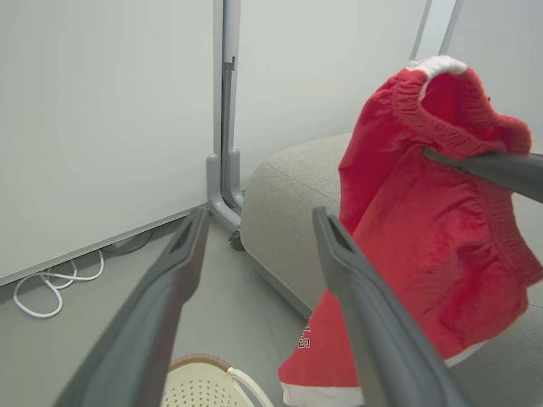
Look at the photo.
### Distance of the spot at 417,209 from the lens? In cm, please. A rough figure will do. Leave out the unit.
18

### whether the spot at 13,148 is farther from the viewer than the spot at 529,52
No.

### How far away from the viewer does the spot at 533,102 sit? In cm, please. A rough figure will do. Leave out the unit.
102

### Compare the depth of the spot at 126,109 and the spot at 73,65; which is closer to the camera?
spot at 73,65

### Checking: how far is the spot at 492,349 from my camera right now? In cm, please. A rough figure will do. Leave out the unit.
31

